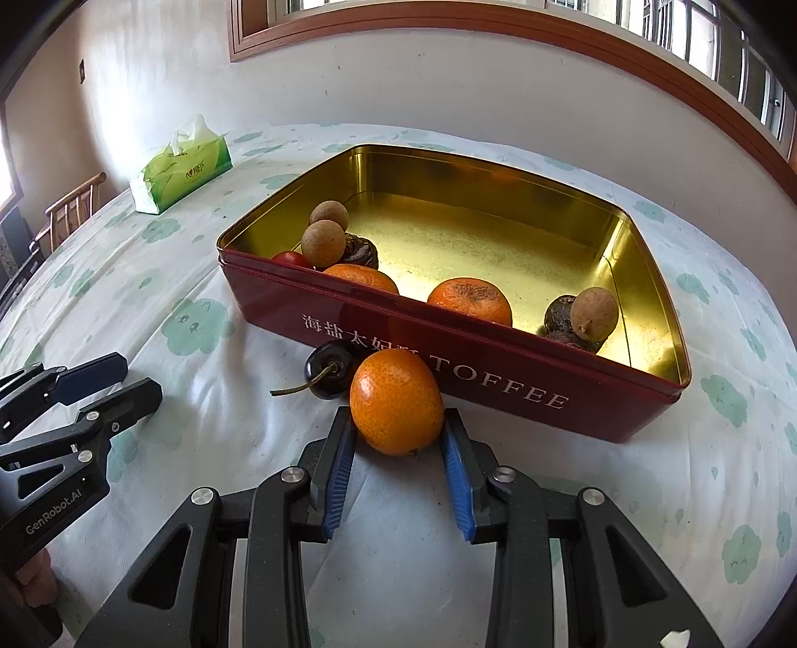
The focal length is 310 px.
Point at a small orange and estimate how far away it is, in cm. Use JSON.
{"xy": [394, 397], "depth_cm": 10.2}
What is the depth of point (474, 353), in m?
0.111
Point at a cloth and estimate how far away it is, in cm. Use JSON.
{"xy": [211, 437], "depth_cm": 12.0}
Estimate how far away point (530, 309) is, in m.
0.175
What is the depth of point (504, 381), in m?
0.115
